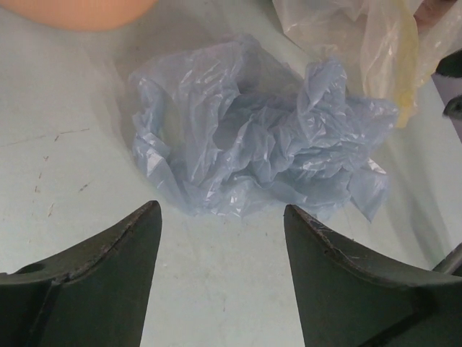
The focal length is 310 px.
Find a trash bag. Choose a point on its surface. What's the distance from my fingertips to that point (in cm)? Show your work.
Where the fingertips would meet: pixel (220, 212), depth ≈ 14.9 cm
Trash bag: pixel (249, 144), depth ≈ 29.6 cm
Ahead = object depth - fingertip depth = 29.6 - 14.9 = 14.7 cm
Right of the fingertips ≈ 2.6 cm
Down from the fingertips ≈ -4.6 cm
Straight-line distance = sqrt(ahead^2 + right^2 + down^2) = sqrt(14.7^2 + 2.6^2 + (-4.6)^2) = 15.6 cm
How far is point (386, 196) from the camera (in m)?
0.461
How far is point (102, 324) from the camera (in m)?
0.081
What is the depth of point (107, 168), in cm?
27.6
